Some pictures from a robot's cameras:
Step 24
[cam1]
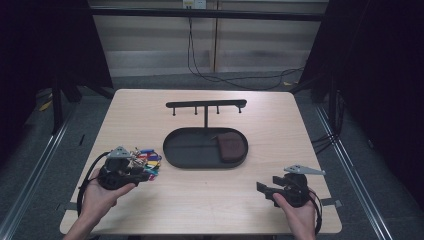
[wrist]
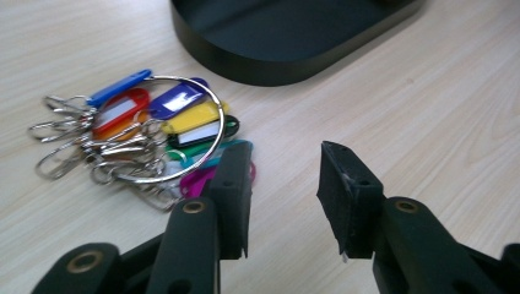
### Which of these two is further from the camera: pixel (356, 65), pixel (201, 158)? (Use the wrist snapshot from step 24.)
Out of pixel (356, 65) and pixel (201, 158), the one further from the camera is pixel (356, 65).

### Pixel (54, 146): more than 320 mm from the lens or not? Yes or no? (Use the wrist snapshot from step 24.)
No.

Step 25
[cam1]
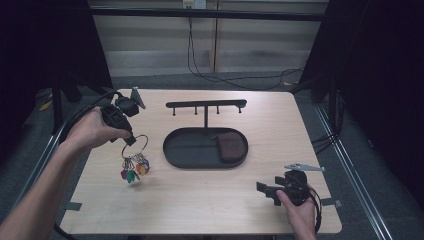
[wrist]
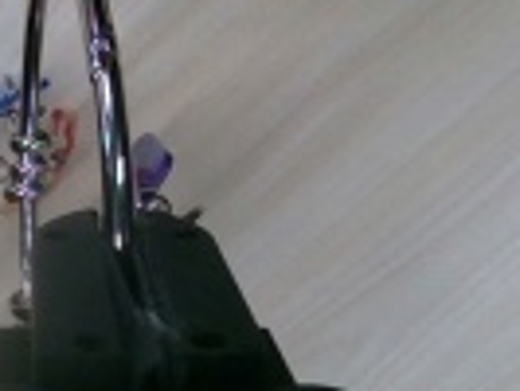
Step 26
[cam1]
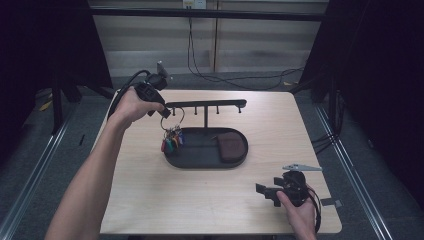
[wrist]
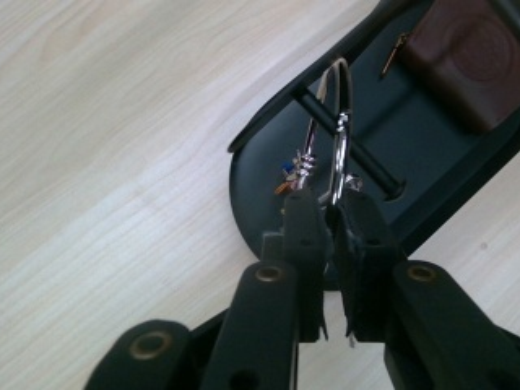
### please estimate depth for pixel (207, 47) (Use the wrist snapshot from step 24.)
Pixel (207, 47) lies at roughly 185 mm from the camera.

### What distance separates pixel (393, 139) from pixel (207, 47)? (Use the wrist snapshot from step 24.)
The distance of pixel (393, 139) from pixel (207, 47) is about 155 mm.

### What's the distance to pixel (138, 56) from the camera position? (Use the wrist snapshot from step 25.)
The range from the camera to pixel (138, 56) is 269 mm.

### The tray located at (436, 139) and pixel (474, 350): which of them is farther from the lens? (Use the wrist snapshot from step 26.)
Of the tray located at (436, 139) and pixel (474, 350), the one sitting further away is the tray located at (436, 139).

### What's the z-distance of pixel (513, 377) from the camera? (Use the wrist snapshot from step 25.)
Seen from the camera, pixel (513, 377) lies at a depth of 321 mm.

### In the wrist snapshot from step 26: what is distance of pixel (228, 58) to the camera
The range from the camera to pixel (228, 58) is 280 mm.

